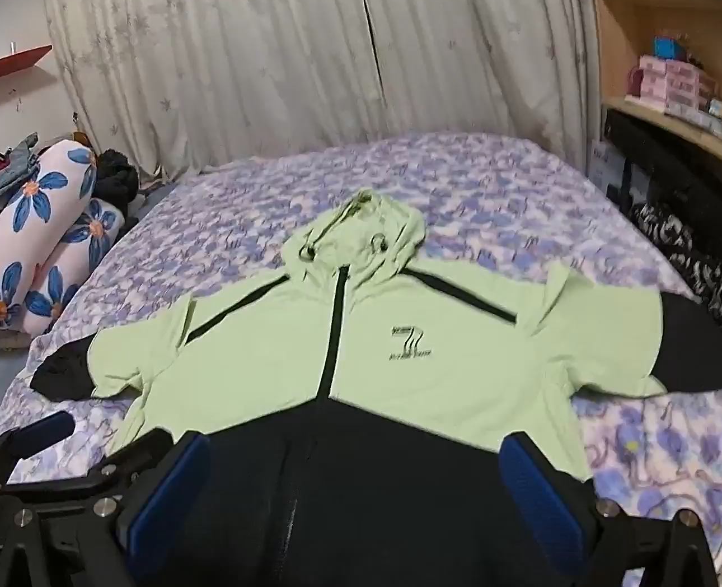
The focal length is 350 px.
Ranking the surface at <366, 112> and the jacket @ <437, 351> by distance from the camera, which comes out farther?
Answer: The surface at <366, 112>
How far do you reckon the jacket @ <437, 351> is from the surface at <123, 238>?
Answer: Roughly 1.081 m
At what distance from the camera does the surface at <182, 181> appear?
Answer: Roughly 1.352 m
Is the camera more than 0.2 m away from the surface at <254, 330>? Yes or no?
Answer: Yes
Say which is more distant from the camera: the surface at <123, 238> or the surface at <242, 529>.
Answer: The surface at <123, 238>
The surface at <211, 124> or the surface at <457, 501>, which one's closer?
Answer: The surface at <457, 501>
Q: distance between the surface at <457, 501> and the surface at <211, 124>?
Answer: Roughly 1.620 m
